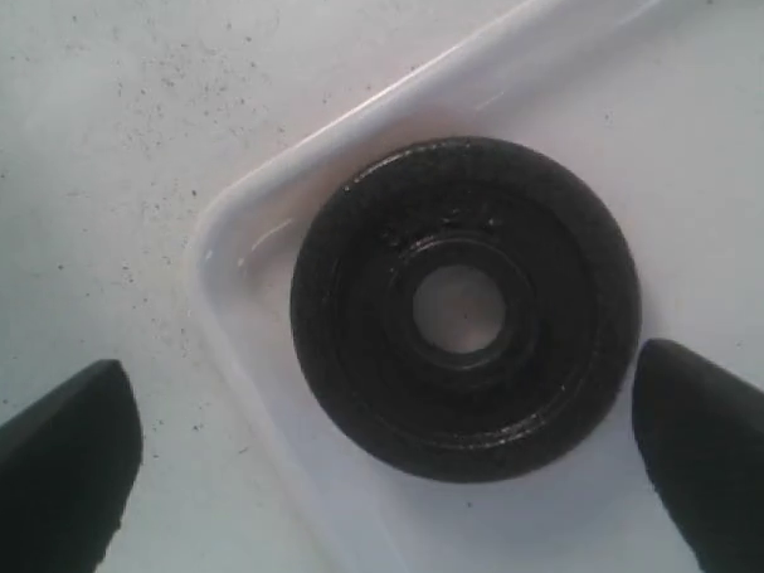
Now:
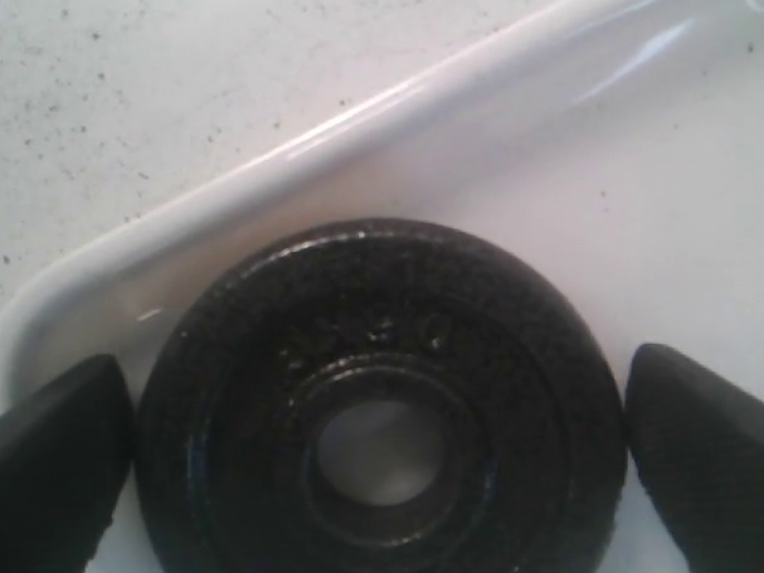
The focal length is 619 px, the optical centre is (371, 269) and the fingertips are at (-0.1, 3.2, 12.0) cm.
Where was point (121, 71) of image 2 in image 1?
[266, 60]
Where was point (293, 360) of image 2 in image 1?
[392, 240]
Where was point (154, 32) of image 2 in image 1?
[285, 33]
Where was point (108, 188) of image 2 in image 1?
[259, 139]
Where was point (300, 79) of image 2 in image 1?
[383, 55]
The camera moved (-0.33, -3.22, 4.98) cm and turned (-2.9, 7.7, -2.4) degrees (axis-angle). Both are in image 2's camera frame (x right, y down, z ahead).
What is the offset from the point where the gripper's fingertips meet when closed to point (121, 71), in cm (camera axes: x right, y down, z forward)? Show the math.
Match in image 1: (266, 60)
Lens distortion: small
Corrected for the turn = (266, 60) rotated by (2.9, -7.7, 2.4) degrees = (185, 11)
Parallax in x = 185 - 121 = 64 px
Pixels from centre = 185 - 371 = -186 px
Depth = (focal length * move right - pixels from centre * move ahead) / parallax = (619 * (-0.33) - (-186) * 4.98) / 64 = (-204.27 - (-926.28)) / 64 = 722.01 / 64 = 11.3 cm
Right of the camera = (x - centre x) * depth / focal length = (121 - 371) * 11.3 / 619 = -4.6 cm
Down from the camera = (y - centre y) * depth / focal length = (71 - 269) * 11.3 / 619 = -3.6 cm
Offset = (right, down, depth) - fingertips = (-4.6, -3.6, 11.3) - (-0.1, 3.2, 12.0) = (-4.5, -6.8, -0.7) cm
Between the fingers? no
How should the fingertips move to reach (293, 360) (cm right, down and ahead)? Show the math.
Match in image 1: (392, 240)
Lens distortion: small
Corrected for the turn = (392, 240) rotated by (2.9, -7.7, 2.4) degrees = (310, 207)
Parallax in y = 207 - 360 = -153 px
Pixels from centre = 207 - 269 = -62 px
Depth = (focal length * move down - pixels from centre * move ahead) / parallax = (619 * (-3.22) - (-62) * 4.98) / (-153) = (-1993.18 - (-308.76)) / (-153) = -1684.42 / (-153) = 11.0 cm
Right of the camera = (x - centre x) * depth / focal length = (293 - 371) * 11.0 / 619 = -1.4 cm
Down from the camera = (y - centre y) * depth / focal length = (360 - 269) * 11.0 / 619 = 1.6 cm
Offset = (right, down, depth) - fingertips = (-1.4, 1.6, 11.0) - (-0.1, 3.2, 12.0) = (-1.3, -1.6, -1.0) cm
Between the fingers? maybe
